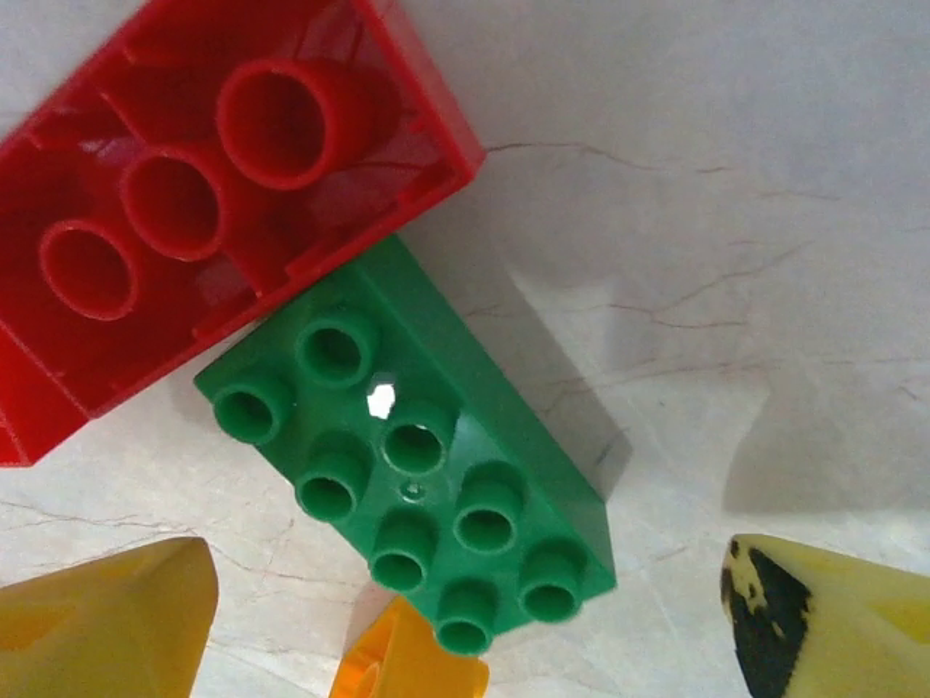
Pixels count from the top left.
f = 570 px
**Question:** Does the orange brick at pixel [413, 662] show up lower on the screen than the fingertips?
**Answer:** yes

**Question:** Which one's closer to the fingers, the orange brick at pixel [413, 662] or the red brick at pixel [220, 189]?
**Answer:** orange brick

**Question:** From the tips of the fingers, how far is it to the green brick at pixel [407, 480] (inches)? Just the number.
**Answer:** 0.8

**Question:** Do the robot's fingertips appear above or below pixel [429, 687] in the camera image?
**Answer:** above

